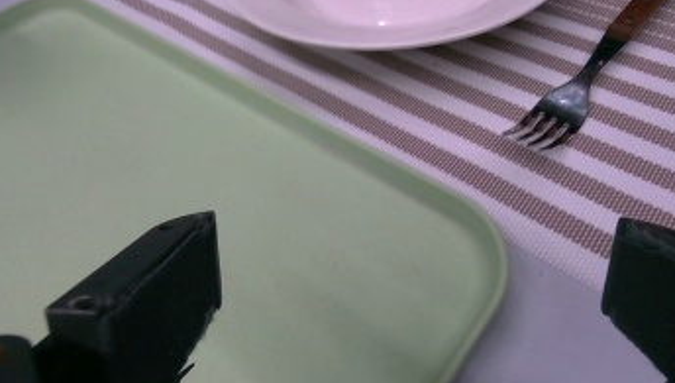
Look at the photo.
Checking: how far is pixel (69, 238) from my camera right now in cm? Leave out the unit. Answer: 20.3
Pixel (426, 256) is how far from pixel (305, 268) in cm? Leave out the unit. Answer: 4.9
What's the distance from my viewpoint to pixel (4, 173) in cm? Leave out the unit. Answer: 23.6
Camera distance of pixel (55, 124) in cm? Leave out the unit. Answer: 25.3
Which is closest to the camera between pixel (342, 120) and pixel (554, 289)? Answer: pixel (554, 289)
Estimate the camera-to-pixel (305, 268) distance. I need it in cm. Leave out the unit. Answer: 17.4
